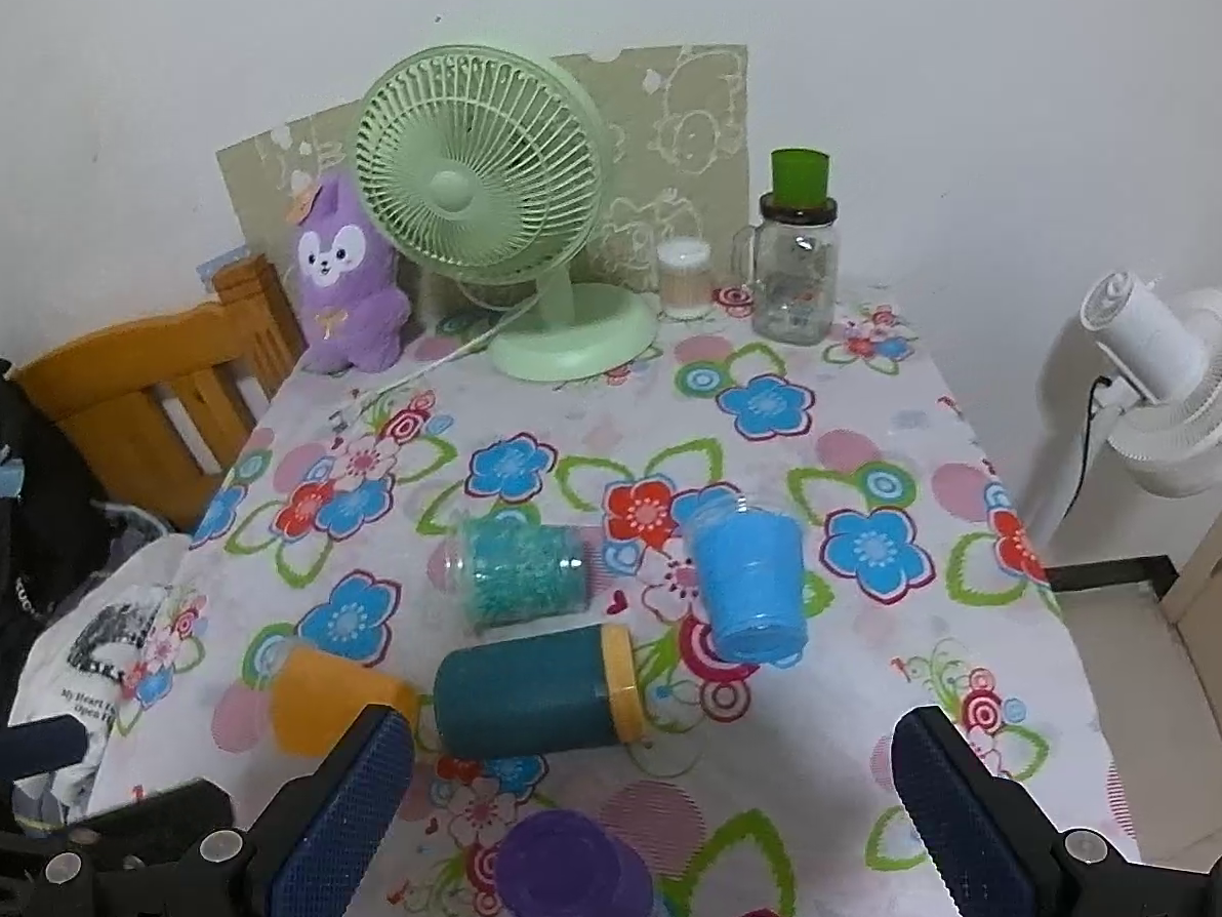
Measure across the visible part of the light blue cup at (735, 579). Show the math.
Real size: about 5.9 cm
Endpoints: (699, 582), (803, 576)
Size in the image = sqrt((803 - 699)^2 + (582 - 576)^2) = 104 px
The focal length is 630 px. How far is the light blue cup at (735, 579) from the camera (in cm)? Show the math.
Distance = focal length * real size / size in the image = 630 * 5.9 / 104 = 35.7 cm
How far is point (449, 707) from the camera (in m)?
0.306
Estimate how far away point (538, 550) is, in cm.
36.6
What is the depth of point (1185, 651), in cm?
103.4
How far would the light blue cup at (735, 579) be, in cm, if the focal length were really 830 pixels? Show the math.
Distance = focal length * real size / size in the image = 830 * 5.9 / 104 = 47.1 cm
